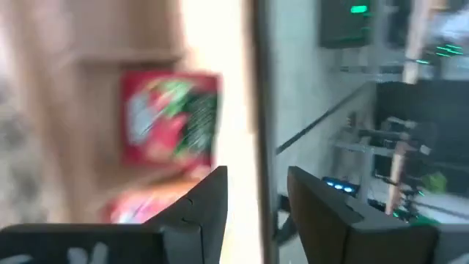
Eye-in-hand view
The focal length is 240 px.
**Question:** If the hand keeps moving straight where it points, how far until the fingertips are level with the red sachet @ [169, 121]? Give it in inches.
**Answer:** Only counting the approach direction, the red sachet @ [169, 121] is forward of the fingertip plane by 1.4 inches.

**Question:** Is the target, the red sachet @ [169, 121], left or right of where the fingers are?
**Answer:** Relative to my fingers, the red sachet @ [169, 121] is on my left.

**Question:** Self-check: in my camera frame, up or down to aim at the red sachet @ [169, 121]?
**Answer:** Going by the hand-eye camera, the hand must shift toward the red sachet @ [169, 121] up.

